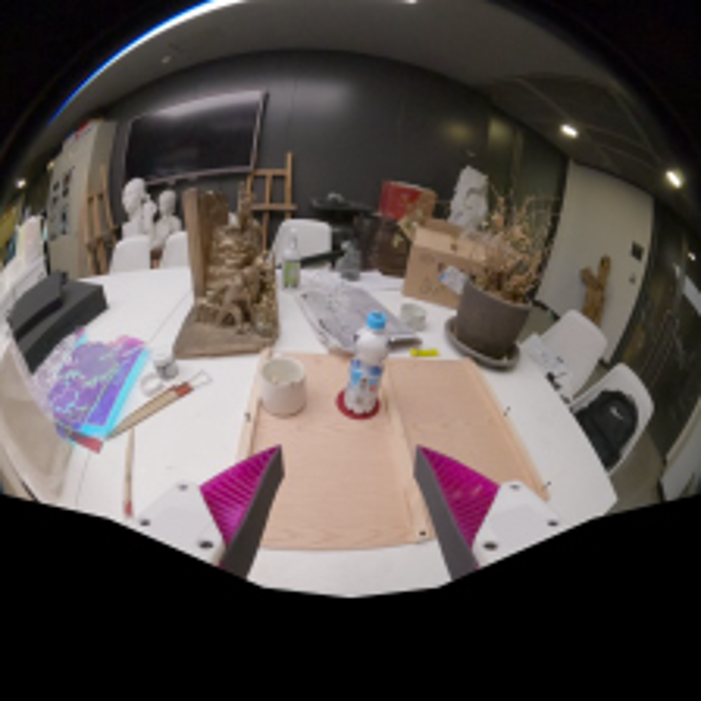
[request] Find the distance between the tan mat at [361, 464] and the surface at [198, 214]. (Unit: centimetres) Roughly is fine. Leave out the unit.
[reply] 66
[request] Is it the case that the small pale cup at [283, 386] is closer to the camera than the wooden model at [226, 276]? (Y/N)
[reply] Y
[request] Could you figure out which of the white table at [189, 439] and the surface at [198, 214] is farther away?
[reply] surface at [198, 214]
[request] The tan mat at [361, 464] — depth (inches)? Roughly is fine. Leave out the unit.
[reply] 17
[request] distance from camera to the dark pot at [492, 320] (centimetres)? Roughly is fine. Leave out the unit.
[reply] 67
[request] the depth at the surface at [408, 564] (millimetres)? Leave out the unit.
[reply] 294
